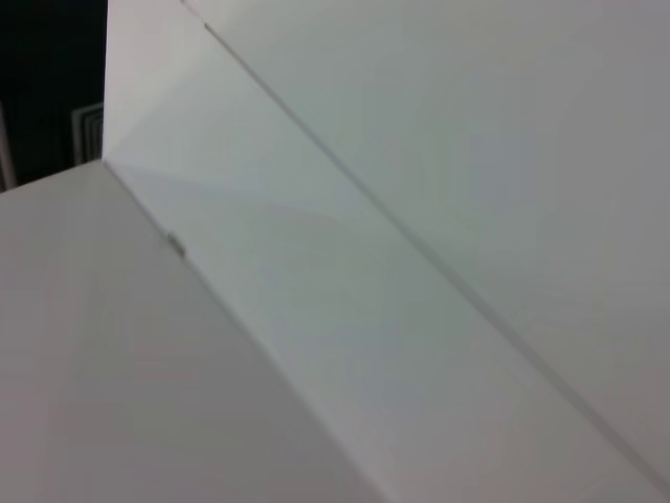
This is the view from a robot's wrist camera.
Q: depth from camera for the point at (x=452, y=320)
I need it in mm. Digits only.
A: 608
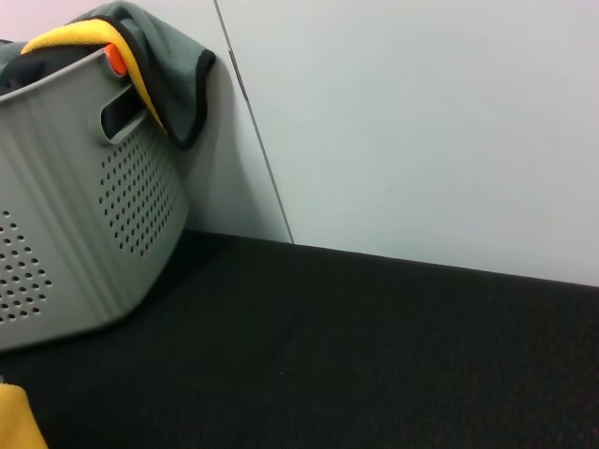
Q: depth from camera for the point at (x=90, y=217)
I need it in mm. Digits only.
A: 421
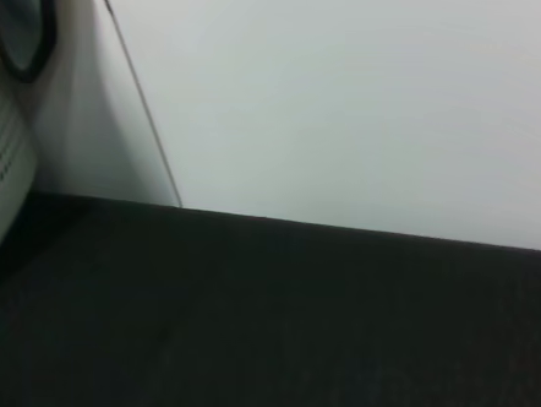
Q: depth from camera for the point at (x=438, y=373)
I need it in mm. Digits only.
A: 312
